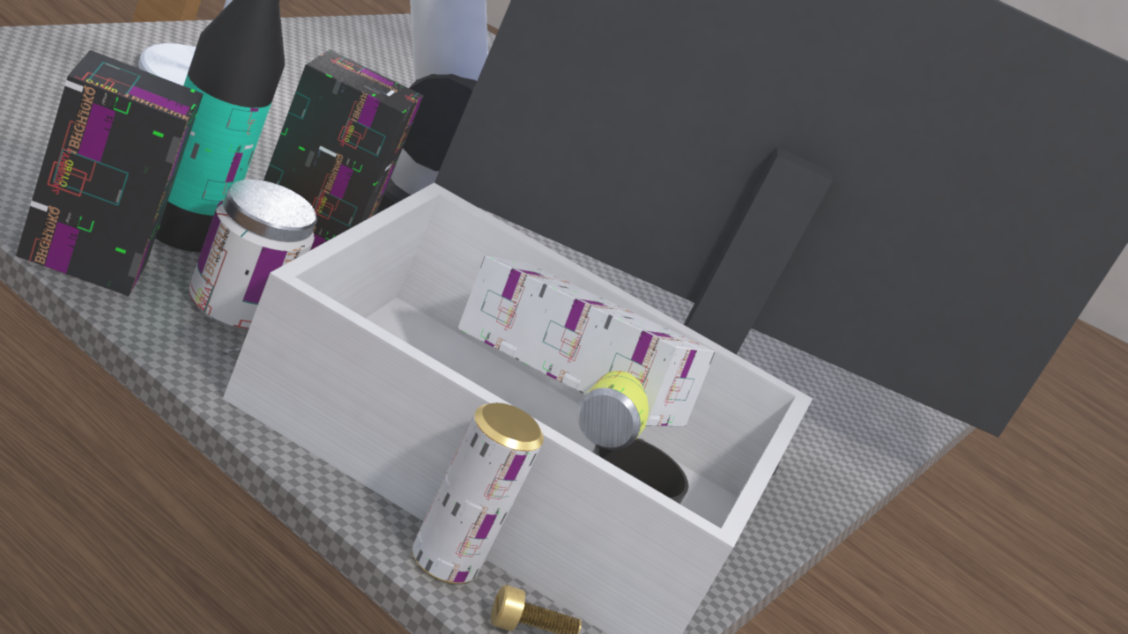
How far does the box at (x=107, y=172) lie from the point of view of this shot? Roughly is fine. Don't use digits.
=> One hundred twenty-one centimetres.
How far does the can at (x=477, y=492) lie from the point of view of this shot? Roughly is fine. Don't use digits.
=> One hundred seven centimetres.
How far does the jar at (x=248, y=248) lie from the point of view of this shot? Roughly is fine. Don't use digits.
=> One hundred twenty-four centimetres.
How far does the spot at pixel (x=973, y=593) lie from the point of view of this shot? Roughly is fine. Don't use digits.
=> Two hundred eighty-four centimetres.
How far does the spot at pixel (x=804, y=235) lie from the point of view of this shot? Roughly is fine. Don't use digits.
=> One hundred forty-two centimetres.
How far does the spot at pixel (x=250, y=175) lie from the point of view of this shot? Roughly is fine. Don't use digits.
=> One hundred fifty-four centimetres.
